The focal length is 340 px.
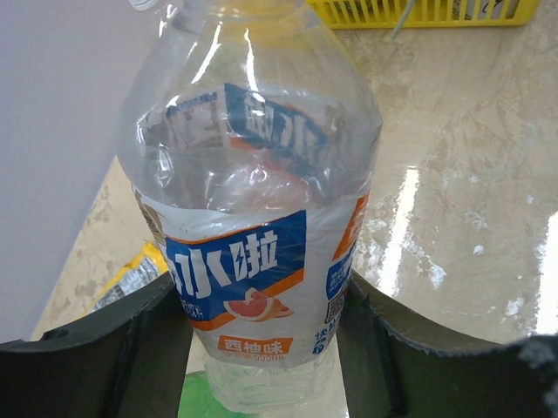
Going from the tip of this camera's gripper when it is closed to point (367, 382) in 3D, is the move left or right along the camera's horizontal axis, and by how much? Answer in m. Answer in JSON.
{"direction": "right", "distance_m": 0.031}

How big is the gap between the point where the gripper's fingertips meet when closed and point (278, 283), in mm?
59

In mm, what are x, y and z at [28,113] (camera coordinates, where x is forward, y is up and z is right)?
(498, 146, -380)

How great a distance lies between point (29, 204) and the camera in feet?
1.70

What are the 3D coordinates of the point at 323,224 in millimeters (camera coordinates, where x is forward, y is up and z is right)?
(80, -3, 9)

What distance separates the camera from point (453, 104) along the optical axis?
399 mm

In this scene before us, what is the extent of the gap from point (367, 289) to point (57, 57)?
2.027 ft

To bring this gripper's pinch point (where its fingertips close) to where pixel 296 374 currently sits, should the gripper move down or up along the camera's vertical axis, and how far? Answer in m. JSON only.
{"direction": "down", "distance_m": 0.036}

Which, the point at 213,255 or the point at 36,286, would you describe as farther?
the point at 36,286

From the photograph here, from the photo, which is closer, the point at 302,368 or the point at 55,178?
the point at 302,368

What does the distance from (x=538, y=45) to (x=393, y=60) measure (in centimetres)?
16.0

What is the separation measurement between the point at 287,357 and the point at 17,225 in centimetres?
56.7

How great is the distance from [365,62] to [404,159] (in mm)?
165

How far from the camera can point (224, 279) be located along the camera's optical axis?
8.8 cm

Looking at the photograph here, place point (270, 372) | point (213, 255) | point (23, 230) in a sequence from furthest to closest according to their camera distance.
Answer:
point (23, 230) → point (270, 372) → point (213, 255)

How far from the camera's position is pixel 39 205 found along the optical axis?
0.53 meters

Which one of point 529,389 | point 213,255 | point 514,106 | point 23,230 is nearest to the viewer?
point 529,389

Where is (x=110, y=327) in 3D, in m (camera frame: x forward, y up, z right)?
(0.077, -0.027, -0.040)

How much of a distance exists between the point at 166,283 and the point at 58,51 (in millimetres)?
579

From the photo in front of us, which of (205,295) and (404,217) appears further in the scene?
(404,217)

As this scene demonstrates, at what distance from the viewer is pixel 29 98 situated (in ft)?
1.63

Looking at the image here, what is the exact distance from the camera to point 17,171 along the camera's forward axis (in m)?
0.50

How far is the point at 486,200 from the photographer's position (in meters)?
0.35

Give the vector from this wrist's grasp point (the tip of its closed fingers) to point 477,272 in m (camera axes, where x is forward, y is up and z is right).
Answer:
(0.182, -0.035, 0.197)

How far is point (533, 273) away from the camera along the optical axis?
31.3cm

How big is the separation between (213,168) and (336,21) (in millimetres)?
505

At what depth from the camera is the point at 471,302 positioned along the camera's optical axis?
324mm
